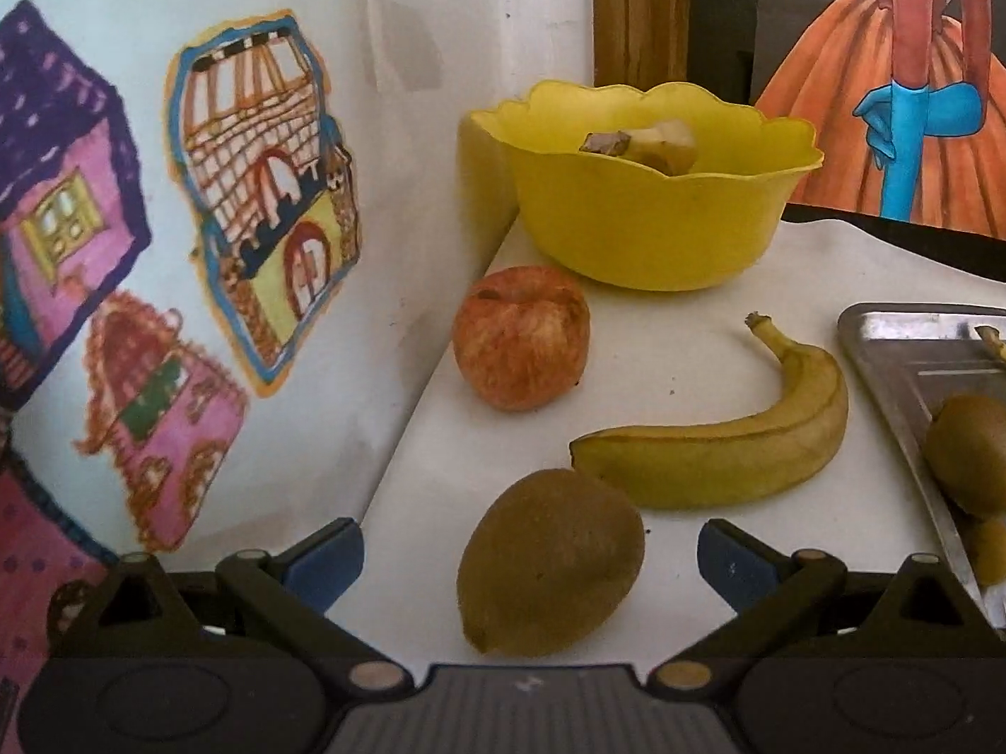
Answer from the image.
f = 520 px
Prompt: Let's figure out how wide the red apple is.
1) 3.5cm 2) 2.1cm 3) 5.8cm 4) 9.7cm
Response: 3) 5.8cm

Prompt: Q: distance between the yellow bowl at (631, 226) and the red apple at (521, 328)?
1) 30.4cm 2) 16.5cm 3) 8.9cm 4) 4.8cm
Response: 3) 8.9cm

Prompt: For this photo, is the metal tray or the red apple closer to the camera?
1) the red apple 2) the metal tray
Response: 1) the red apple

